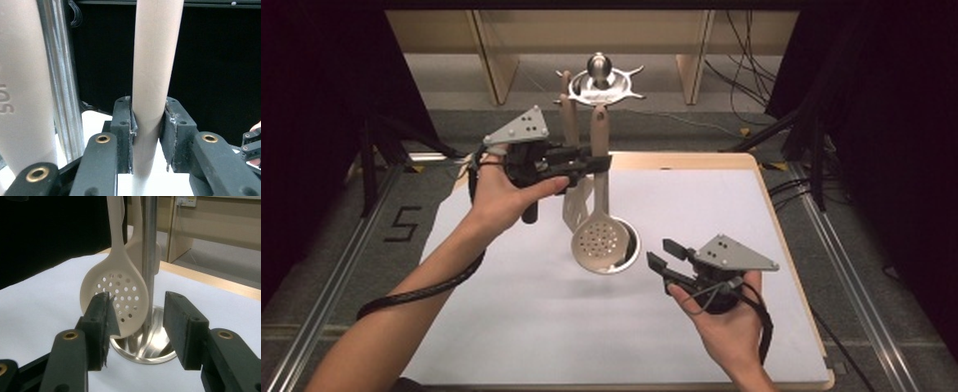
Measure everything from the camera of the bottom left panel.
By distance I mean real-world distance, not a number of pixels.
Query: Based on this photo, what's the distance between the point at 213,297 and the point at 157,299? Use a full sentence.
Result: The distance separating the point at 213,297 and the point at 157,299 is roughly 131 mm.
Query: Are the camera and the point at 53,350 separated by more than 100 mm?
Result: no
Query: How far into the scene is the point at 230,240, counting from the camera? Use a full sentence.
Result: The estimated depth of the point at 230,240 from the camera is 1483 mm.
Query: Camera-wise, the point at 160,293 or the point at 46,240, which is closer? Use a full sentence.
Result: Measured from the camera, the closer of the point at 160,293 and the point at 46,240 is the point at 160,293.
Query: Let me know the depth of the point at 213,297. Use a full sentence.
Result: In this image, the depth of the point at 213,297 is roughly 429 mm.
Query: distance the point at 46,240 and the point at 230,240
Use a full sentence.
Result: The segment joining the point at 46,240 and the point at 230,240 has a length of 1442 mm.
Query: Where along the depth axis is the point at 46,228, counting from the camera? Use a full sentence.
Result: From the viewpoint of this photo, the point at 46,228 is 580 mm away.
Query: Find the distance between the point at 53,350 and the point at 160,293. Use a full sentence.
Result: The point at 160,293 lies at a distance from the point at 53,350 of about 397 mm.
